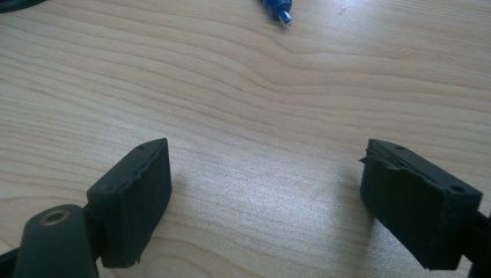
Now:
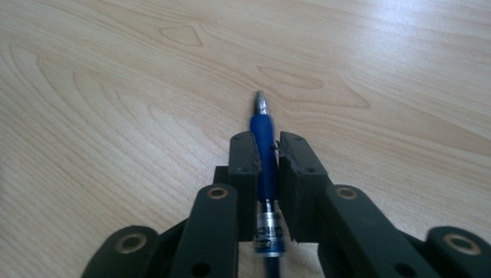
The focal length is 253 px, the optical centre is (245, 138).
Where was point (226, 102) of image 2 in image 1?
out of view
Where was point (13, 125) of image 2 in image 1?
out of view
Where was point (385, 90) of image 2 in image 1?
out of view
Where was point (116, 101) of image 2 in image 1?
out of view
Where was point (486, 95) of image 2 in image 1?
out of view
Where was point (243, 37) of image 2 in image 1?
out of view
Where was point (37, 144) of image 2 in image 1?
out of view
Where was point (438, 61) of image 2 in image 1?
out of view
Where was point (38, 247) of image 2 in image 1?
out of view
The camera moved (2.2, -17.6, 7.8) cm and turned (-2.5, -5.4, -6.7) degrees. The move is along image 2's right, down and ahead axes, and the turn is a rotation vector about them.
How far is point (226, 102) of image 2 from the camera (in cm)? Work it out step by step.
In image 1: out of view, so can't triangulate
Estimated depth ≈ 13.1 cm
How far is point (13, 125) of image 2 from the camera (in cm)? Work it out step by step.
In image 1: out of view, so can't triangulate
Estimated depth ≈ 12.9 cm
